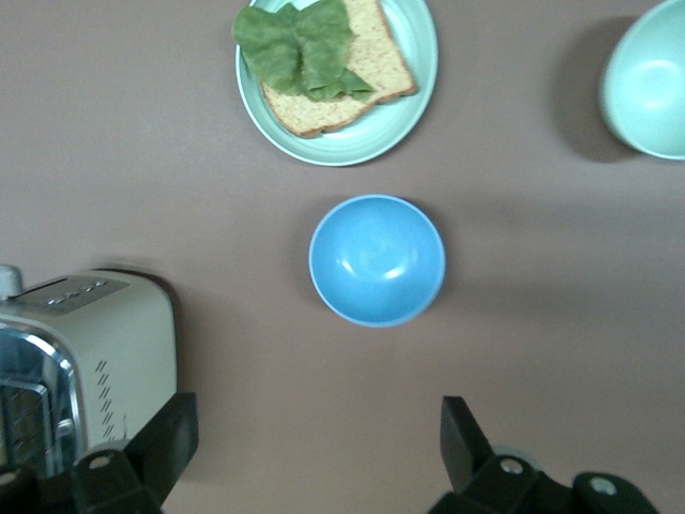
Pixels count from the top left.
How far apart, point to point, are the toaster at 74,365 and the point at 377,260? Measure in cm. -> It's about 29.8 cm.
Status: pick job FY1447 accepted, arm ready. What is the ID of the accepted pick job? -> The accepted pick job is FY1447.
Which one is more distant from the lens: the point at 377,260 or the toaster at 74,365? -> The point at 377,260, it's more distant.
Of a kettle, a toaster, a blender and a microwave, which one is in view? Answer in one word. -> Toaster
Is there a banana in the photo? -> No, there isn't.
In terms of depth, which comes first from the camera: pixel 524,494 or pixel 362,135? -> The nearer one is pixel 524,494.
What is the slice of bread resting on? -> A pale green plate
